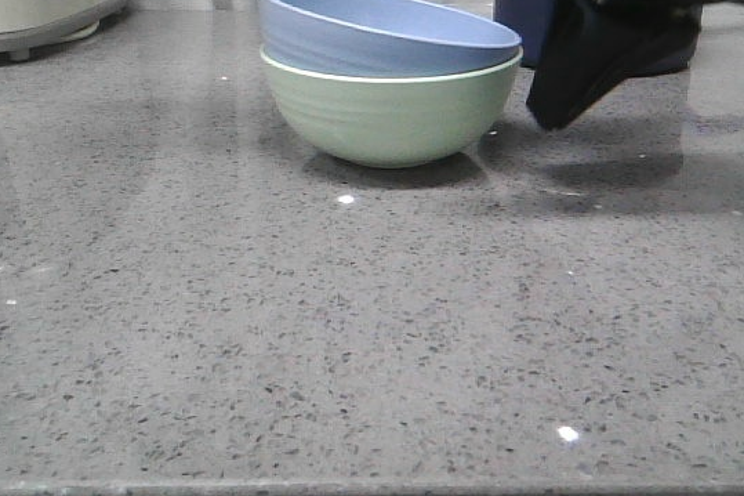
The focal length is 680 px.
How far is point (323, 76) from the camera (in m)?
0.297
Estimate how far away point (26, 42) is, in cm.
52.1
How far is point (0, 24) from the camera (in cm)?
50.2
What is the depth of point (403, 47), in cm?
28.3
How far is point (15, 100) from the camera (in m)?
0.523
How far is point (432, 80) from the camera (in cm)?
29.2
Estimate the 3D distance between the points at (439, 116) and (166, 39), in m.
0.547
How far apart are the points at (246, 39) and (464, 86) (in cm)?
52.9
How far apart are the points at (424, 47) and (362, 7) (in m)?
0.130
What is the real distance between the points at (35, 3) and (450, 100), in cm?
38.5
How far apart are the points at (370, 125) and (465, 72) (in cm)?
4.8
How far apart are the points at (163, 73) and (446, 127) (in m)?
0.548
